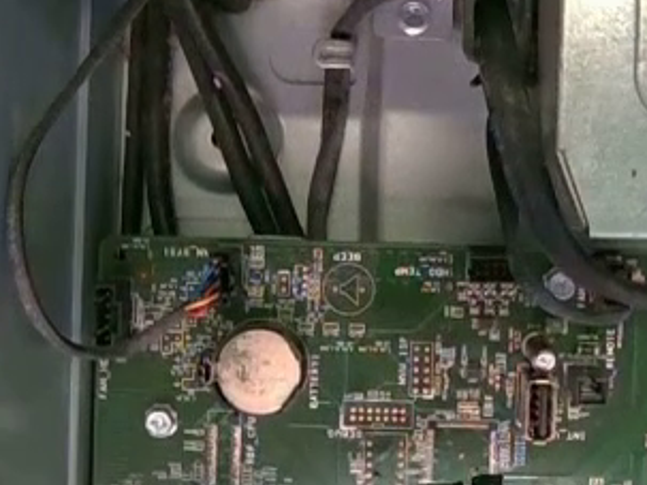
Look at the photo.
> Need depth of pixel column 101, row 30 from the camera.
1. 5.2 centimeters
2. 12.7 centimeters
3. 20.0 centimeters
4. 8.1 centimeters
3.
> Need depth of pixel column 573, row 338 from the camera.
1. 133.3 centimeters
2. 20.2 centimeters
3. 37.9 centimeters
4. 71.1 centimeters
2.
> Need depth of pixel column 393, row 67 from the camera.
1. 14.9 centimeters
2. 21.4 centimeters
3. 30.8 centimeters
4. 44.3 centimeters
2.
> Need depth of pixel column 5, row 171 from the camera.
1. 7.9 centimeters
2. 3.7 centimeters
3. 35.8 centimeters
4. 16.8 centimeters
4.
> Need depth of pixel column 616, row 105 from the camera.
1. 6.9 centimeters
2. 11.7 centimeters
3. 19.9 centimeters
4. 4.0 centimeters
2.
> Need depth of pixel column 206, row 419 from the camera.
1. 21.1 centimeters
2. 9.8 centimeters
1.
